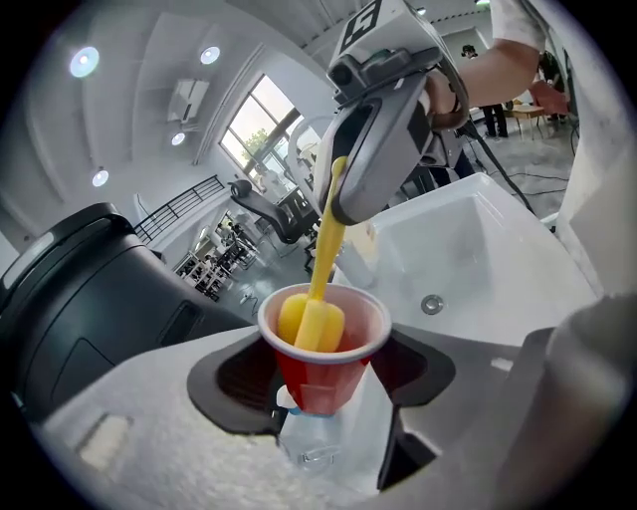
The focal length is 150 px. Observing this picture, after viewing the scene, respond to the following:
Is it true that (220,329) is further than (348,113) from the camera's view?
Yes

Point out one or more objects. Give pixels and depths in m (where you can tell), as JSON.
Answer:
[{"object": "red cup", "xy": [323, 378]}, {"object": "brush", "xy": [314, 322], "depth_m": 0.071}]

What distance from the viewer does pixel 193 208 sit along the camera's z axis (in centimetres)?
427.8

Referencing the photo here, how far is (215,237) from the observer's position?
4.964m

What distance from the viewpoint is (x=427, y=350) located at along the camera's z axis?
0.183 ft

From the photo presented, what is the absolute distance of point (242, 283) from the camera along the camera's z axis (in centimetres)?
305.2

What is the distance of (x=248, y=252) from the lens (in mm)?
4339

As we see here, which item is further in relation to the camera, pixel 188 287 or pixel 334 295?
pixel 188 287

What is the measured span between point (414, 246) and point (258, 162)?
5.697m

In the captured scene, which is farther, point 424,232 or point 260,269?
point 260,269

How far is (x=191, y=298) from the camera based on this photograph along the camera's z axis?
294 millimetres

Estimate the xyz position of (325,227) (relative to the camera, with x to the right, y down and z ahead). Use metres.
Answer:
(0.003, -0.012, 0.081)

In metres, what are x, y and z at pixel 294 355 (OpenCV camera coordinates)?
(-0.013, 0.051, 0.063)

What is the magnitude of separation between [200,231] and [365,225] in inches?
255.15

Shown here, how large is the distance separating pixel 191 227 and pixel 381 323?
248.04 inches

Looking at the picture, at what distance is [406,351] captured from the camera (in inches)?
2.48

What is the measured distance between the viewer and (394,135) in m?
0.057
